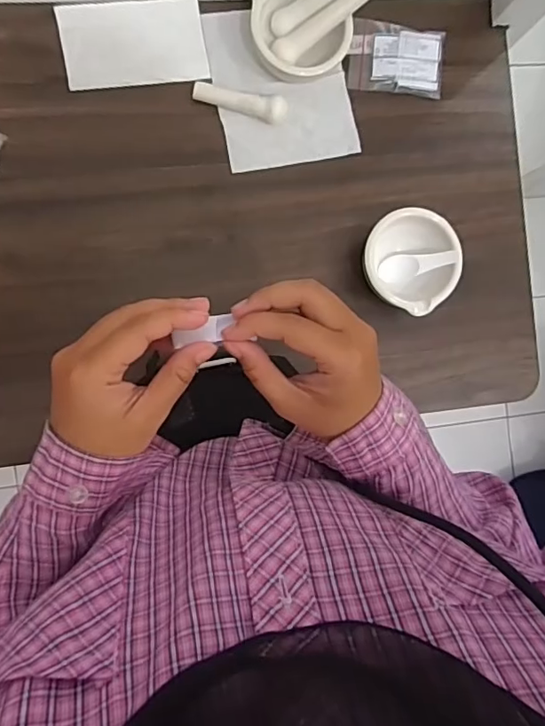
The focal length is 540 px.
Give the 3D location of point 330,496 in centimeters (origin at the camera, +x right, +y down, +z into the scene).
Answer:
(3.2, 7.4, 29.9)

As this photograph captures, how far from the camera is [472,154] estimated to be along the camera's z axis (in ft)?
1.94

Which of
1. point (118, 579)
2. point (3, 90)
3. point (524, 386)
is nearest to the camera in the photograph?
point (118, 579)

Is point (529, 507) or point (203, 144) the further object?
point (529, 507)

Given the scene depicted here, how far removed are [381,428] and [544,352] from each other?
53.20 inches

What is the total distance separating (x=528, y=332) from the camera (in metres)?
0.59

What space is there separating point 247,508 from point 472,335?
38.9 centimetres

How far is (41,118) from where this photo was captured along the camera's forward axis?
51.9 cm

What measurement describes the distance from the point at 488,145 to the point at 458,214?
97 millimetres

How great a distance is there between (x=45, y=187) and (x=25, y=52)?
137 millimetres

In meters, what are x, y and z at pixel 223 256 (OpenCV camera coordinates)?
(-0.051, -0.111, 0.556)

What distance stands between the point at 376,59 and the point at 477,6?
136 mm

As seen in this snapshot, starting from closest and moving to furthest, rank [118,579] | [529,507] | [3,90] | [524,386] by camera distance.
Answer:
[118,579] → [3,90] → [524,386] → [529,507]

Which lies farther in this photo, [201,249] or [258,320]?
[201,249]

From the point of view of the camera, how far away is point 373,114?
1.870ft

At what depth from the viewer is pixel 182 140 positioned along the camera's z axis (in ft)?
1.80

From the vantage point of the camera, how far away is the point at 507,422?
1.42 metres

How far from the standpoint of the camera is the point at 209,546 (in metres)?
0.27

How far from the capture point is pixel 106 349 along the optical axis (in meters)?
0.26

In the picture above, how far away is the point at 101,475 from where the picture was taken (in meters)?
0.28

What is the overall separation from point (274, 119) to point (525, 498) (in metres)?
1.19

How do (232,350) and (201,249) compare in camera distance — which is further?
(201,249)

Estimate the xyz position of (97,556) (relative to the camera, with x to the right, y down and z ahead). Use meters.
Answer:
(-0.088, 0.097, 0.268)
